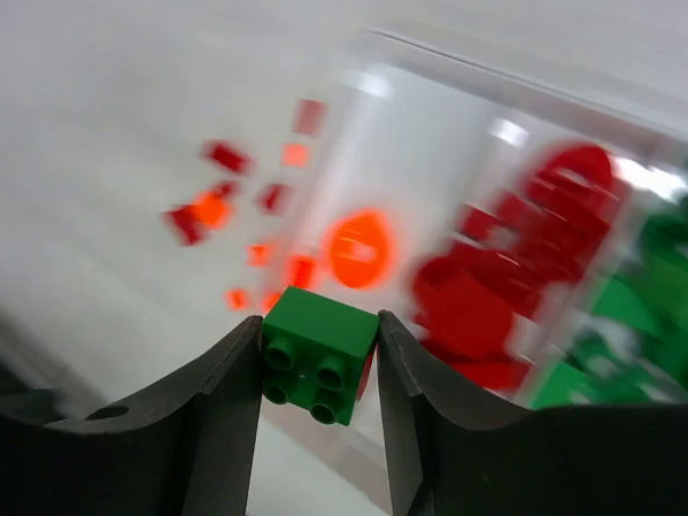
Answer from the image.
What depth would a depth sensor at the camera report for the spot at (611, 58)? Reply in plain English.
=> Somewhere near 263 millimeters.
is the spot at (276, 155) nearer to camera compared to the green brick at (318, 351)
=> no
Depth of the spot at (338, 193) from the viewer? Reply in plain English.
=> Maybe 327 millimeters.
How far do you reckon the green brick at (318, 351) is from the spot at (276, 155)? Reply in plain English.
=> Best guess: 255 millimeters.
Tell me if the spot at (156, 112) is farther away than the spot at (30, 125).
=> no
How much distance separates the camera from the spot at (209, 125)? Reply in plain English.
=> The camera is 377 millimeters from the spot at (209, 125).
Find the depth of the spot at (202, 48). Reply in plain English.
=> The spot at (202, 48) sits about 378 millimeters away.
